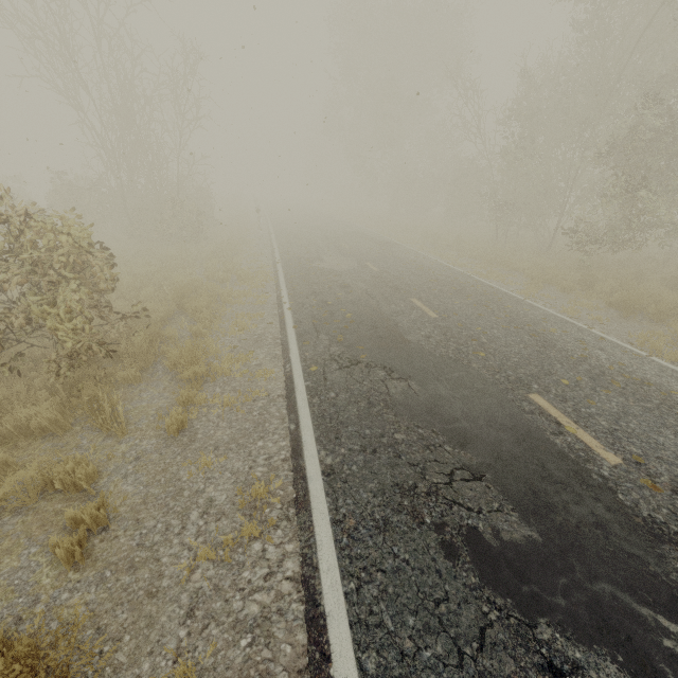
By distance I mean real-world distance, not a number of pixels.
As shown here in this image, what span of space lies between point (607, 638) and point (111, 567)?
13.8 feet

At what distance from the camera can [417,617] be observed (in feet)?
8.87

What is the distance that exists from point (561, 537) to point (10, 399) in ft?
24.5

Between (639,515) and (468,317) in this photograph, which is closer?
(639,515)

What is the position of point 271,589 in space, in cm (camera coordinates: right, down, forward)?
(-60, 224, 303)

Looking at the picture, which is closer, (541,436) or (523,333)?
(541,436)

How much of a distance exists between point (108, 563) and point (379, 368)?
14.8 ft

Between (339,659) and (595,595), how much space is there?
2.15 m

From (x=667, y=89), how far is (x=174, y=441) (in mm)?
20530

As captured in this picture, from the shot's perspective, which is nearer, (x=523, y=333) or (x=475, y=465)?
(x=475, y=465)

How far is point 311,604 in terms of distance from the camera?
287 cm

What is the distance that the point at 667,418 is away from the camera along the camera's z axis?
4.97 m

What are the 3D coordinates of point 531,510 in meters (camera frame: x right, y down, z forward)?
(2.00, 1.78, 3.53)

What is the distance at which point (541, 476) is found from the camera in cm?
394

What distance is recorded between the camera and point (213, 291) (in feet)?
33.9

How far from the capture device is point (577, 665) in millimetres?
2406

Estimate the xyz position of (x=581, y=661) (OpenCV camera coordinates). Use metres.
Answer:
(1.73, 2.31, 2.43)

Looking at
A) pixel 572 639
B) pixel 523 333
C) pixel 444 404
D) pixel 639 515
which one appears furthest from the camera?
pixel 523 333

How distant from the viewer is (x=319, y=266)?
539 inches

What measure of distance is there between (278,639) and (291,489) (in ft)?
4.68

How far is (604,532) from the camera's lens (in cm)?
331

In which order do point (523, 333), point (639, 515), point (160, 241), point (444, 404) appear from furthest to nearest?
point (160, 241), point (523, 333), point (444, 404), point (639, 515)

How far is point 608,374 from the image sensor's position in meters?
6.16
